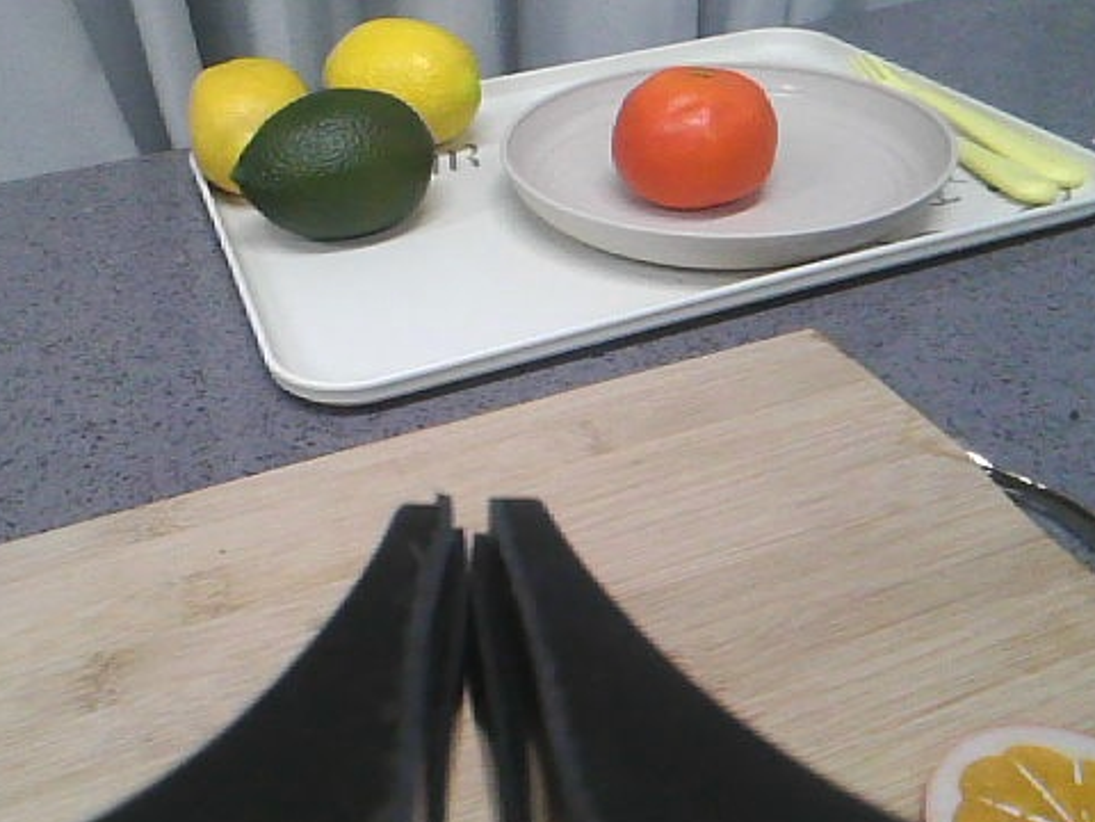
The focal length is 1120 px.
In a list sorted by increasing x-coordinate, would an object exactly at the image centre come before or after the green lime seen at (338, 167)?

after

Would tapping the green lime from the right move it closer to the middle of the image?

no

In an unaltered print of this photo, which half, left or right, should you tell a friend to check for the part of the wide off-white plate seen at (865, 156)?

right

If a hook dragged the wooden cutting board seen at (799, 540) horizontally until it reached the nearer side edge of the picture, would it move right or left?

right

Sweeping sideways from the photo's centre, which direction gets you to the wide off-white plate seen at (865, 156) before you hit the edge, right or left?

right

